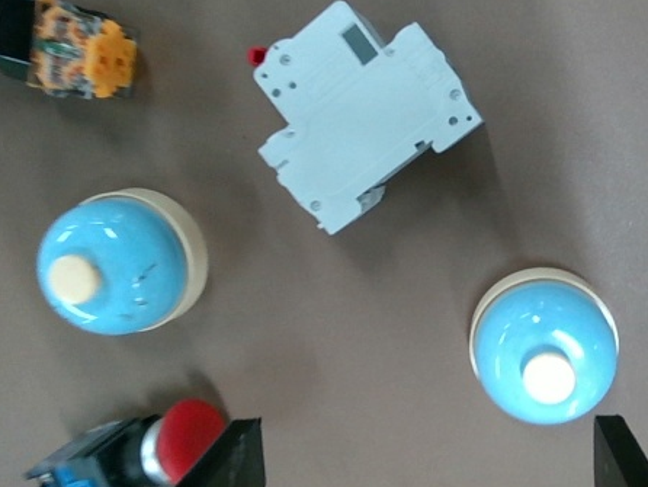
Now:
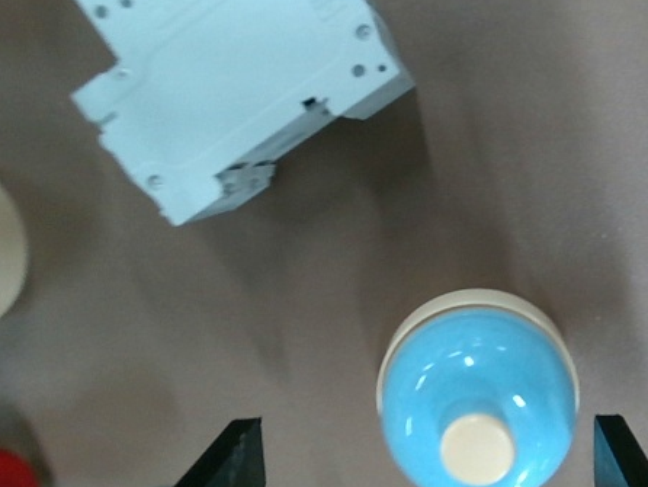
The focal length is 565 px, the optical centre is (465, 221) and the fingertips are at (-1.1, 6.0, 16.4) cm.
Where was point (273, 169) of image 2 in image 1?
[384, 188]
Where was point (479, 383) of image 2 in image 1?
[545, 334]
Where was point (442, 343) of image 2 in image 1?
[517, 308]
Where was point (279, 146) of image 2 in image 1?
[394, 173]
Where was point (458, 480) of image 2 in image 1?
[536, 401]
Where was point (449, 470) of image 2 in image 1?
[530, 394]
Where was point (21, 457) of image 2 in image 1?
[210, 405]
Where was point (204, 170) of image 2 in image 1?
[349, 195]
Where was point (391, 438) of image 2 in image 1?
[484, 377]
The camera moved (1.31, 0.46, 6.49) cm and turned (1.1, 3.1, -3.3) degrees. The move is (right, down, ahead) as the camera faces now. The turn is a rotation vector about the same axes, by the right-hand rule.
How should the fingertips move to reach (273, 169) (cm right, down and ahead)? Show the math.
In image 1: (384, 188)
Lens distortion: small
With the camera's turn undone = (384, 188) rotated by (-1.1, -3.1, 3.3) degrees = (354, 193)
Disparity in x = 354 - 273 = 81 px
Pixels from centre = 354 - 465 = -111 px
Depth = (focal length × move right - pixels from centre × move ahead) / disparity = (565 × 1.31 - (-111) × 6.49) / 81 = (740.15 - (-720.39)) / 81 = 1460.54 / 81 = 18.0 cm
Right of the camera = (x - centre x) × depth / focal length = (273 - 465) × 18.0 / 565 = -6.1 cm
Down from the camera = (y - centre y) × depth / focal length = (169 - 221) × 18.0 / 565 = -1.7 cm
From the fingertips = (right, down, depth) - fingertips = (-6.1, -1.7, 18.0) - (-1.1, 6.0, 16.4) = (-5.0, -7.7, 1.6) cm
If I closed now, would that point be between the fingertips? no
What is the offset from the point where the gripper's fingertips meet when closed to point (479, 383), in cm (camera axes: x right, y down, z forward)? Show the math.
In image 1: (545, 334)
Lens distortion: small
With the camera's turn undone = (545, 334) rotated by (-1.1, -3.1, 3.3) degrees = (507, 348)
Disparity in y = 348 - 383 = -35 px
Pixels from centre = 348 - 221 = 127 px
Depth = (focal length × move down - pixels from centre × move ahead) / disparity = (565 × 0.46 - 127 × 6.49) / (-35) = (259.9 - 824.23) / (-35) = -564.33 / (-35) = 16.1 cm
Right of the camera = (x - centre x) × depth / focal length = (479 - 465) × 16.1 / 565 = 0.4 cm
Down from the camera = (y - centre y) × depth / focal length = (383 - 221) × 16.1 / 565 = 4.6 cm
From the fingertips = (right, down, depth) - fingertips = (0.4, 4.6, 16.1) - (-1.1, 6.0, 16.4) = (1.5, -1.4, -0.3) cm
If I closed now, would that point be between the fingertips? maybe
